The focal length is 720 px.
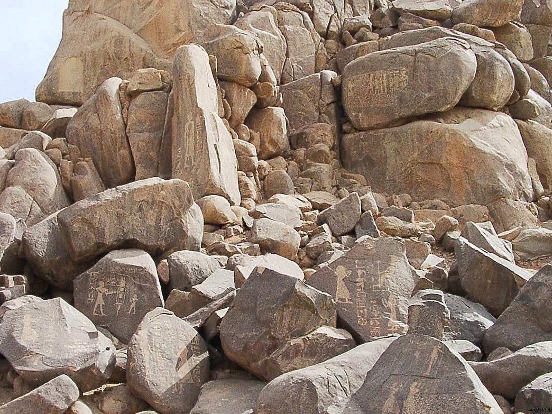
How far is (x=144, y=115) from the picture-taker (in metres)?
8.32

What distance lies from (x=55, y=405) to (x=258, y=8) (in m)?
8.47

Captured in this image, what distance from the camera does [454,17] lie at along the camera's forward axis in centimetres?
1189

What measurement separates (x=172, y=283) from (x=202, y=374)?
1350 millimetres

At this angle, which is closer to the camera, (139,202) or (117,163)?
(139,202)

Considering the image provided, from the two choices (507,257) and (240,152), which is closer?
(507,257)

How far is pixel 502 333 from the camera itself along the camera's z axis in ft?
16.6

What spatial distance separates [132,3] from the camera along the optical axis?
36.7ft

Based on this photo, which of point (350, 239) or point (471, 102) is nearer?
point (350, 239)

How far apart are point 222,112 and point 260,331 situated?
14.8 feet

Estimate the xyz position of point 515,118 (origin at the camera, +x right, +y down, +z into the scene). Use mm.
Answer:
(3428, -1265, 10380)

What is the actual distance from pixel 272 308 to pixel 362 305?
765 mm

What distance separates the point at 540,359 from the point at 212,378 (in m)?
2.15

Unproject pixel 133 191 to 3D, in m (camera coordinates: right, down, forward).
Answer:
(-1.24, -0.14, 6.27)

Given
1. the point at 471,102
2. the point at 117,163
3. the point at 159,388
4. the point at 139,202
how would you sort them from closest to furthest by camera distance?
the point at 159,388
the point at 139,202
the point at 117,163
the point at 471,102

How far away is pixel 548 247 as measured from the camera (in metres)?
7.25

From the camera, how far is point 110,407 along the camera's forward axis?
4.70 metres

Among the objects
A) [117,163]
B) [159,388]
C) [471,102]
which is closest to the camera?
[159,388]

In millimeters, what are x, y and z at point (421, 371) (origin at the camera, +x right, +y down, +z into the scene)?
(746, 845, 3716)

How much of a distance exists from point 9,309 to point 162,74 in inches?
160

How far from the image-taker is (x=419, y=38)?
1081 cm

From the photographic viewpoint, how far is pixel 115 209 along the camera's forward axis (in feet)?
20.2

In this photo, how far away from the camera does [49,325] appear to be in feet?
16.3
